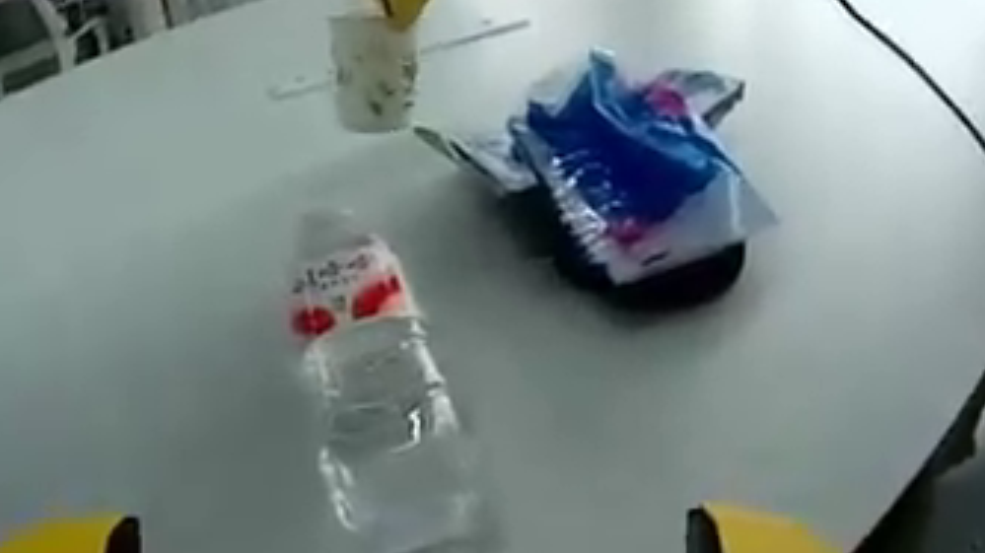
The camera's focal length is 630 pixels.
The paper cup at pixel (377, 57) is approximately 0.05 meters in width.
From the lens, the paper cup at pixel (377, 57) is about 0.39 meters away.
